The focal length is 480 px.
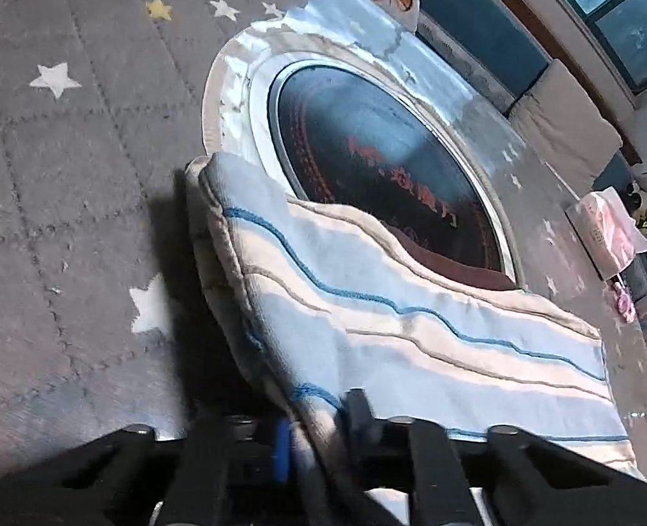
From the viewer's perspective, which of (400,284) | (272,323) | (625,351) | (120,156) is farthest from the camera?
(625,351)

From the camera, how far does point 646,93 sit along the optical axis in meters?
2.579

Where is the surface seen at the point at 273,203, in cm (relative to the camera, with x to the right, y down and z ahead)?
(-2.0, -2.4, 19.4)

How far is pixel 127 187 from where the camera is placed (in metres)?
0.185

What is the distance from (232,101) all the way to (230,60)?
41mm

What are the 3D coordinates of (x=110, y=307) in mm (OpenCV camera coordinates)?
(-76, 15, 157)

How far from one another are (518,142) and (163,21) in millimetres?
551

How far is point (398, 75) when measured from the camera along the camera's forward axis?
0.455 metres

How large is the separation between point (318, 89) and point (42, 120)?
0.213m

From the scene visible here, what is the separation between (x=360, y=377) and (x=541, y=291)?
311mm

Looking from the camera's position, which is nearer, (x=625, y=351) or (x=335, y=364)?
(x=335, y=364)

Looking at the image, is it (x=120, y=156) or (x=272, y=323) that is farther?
(x=120, y=156)

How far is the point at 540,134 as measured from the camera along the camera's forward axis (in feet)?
6.404

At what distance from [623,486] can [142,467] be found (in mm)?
89

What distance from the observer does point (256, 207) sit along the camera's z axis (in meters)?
0.182

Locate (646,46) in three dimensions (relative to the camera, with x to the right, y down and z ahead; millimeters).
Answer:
(2132, -1466, 2371)

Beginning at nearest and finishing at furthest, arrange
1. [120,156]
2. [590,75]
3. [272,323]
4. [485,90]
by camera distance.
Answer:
[272,323] → [120,156] → [485,90] → [590,75]

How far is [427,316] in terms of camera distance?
0.243 meters

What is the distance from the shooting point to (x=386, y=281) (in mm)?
234

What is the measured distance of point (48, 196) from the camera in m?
0.159

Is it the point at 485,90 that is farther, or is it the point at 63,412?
the point at 485,90

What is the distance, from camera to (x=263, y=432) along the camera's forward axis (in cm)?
10.7

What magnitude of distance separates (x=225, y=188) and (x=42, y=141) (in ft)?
0.269
